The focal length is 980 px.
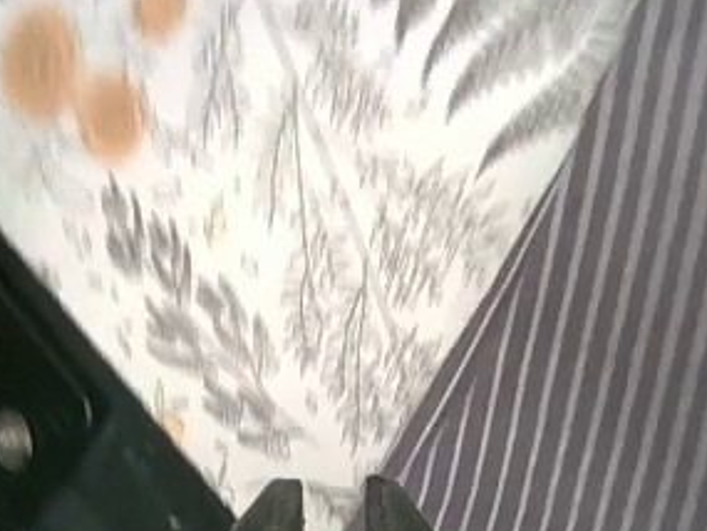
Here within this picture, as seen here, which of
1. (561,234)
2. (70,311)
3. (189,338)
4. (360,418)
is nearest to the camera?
(561,234)

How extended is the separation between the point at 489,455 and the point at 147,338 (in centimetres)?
12.3

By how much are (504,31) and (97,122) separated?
14.3 centimetres

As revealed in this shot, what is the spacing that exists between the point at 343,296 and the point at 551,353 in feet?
0.210

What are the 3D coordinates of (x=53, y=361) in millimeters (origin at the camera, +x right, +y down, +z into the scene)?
(-104, 33, 334)

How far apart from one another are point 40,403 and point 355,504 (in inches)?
5.00

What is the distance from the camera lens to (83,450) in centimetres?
33.0

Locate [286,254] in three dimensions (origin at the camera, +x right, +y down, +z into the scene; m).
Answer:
(-0.020, -0.003, 0.293)

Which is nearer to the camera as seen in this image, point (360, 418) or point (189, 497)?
point (360, 418)

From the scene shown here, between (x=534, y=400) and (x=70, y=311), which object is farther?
(x=70, y=311)

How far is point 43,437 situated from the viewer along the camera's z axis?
33.6 centimetres

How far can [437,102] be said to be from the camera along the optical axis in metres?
0.272

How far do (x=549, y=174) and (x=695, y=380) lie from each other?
64 mm

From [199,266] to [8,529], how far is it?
5.03 inches

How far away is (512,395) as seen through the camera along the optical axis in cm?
25.7

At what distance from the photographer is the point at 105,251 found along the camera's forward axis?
328mm

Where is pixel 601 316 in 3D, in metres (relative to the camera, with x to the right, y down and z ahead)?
(0.062, 0.013, 0.246)

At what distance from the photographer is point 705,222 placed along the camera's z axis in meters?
0.235

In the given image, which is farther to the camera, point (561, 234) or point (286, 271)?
point (286, 271)

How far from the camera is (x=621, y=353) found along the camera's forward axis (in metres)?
0.243

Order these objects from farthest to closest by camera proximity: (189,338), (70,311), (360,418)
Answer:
(70,311), (189,338), (360,418)

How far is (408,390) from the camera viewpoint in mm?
271

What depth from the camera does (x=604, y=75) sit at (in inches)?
9.82
